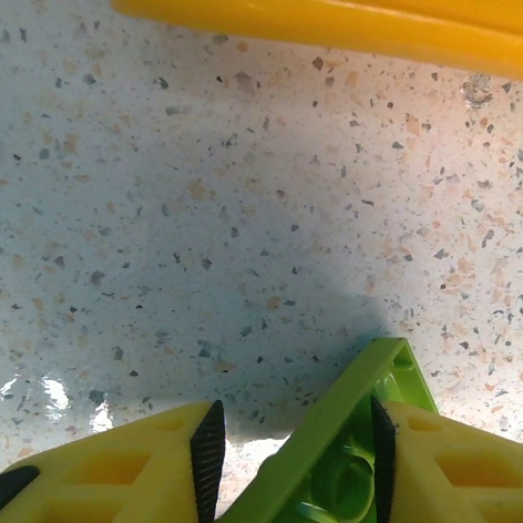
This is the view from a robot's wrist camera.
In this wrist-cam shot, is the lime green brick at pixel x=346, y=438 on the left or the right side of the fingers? right
